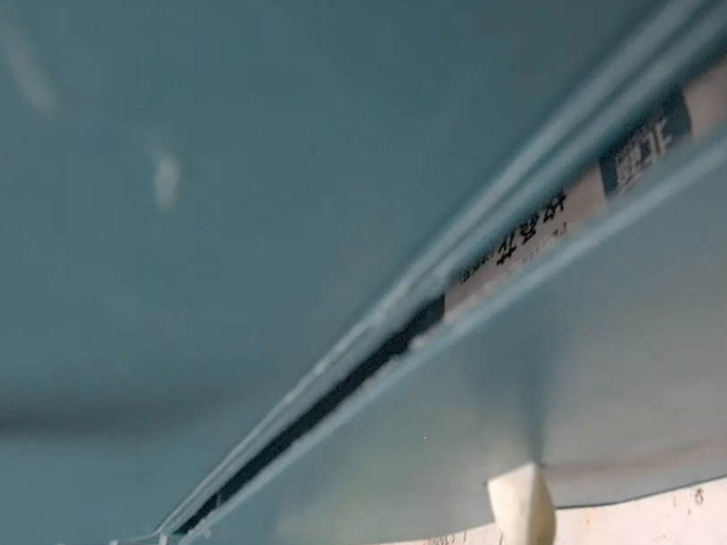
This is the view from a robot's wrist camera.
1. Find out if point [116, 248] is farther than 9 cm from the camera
No
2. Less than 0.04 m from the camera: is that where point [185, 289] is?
No
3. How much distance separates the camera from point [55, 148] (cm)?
4.2 cm
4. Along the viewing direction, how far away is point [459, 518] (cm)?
14.8 cm
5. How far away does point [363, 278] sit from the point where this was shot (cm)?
5.1 cm
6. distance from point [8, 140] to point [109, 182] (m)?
0.005 m
